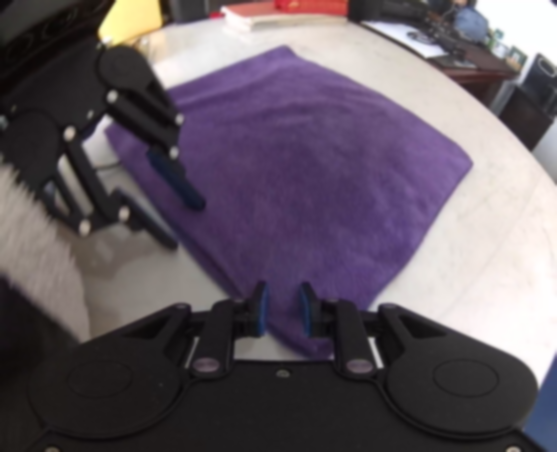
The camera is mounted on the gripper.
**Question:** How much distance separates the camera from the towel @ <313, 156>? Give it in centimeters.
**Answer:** 23.4 centimetres

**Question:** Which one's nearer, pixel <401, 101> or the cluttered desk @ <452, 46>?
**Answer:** pixel <401, 101>

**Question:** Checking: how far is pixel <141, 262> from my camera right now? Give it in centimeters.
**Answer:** 18.1 centimetres

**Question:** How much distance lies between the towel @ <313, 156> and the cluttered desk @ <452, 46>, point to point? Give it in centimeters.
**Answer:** 82.6 centimetres

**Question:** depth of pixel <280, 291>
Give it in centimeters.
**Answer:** 17.2 centimetres

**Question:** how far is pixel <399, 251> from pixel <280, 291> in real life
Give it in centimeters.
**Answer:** 9.8 centimetres

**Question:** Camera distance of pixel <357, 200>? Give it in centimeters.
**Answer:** 21.2 centimetres

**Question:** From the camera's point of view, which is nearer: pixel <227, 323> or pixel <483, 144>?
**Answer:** pixel <227, 323>

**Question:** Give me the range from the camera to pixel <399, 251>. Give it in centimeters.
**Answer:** 19.0 centimetres

